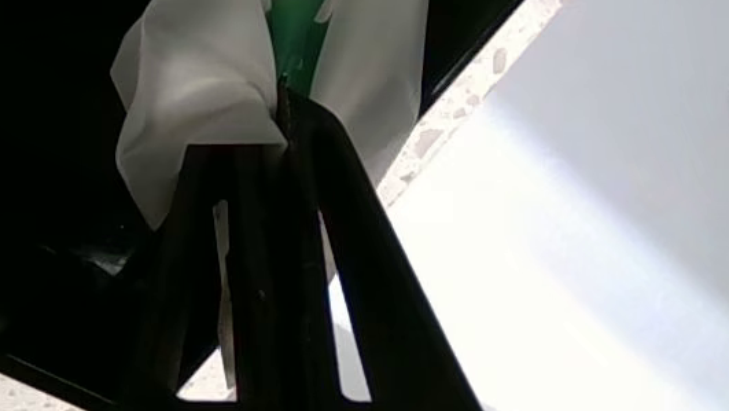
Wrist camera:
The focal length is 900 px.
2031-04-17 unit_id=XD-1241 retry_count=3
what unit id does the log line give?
the unit id is XD-1241.
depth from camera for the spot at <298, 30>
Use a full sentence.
From the lens, the spot at <298, 30> is about 13.6 centimeters away.
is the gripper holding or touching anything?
it seems to be touching something whitish and translucent, like thin plastic, with a green part in the middle.
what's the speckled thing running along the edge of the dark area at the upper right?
it's a strip of pale speckled surface that looks like terrazzo or stone.
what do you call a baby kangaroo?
a baby kangaroo is called a joey.
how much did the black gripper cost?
can't tell from the photo.
